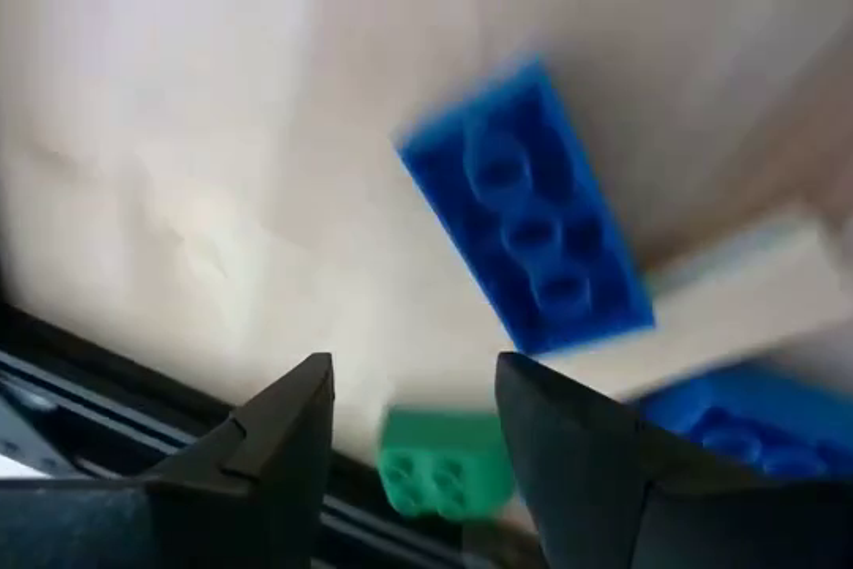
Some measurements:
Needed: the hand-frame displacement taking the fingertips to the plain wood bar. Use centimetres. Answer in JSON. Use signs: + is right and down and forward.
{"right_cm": 7.6, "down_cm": -1.3, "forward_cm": 1.2}
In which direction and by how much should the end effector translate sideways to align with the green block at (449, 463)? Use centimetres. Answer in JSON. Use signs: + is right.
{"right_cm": 1.7}
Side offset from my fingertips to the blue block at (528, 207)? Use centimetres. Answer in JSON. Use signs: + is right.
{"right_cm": 2.4}
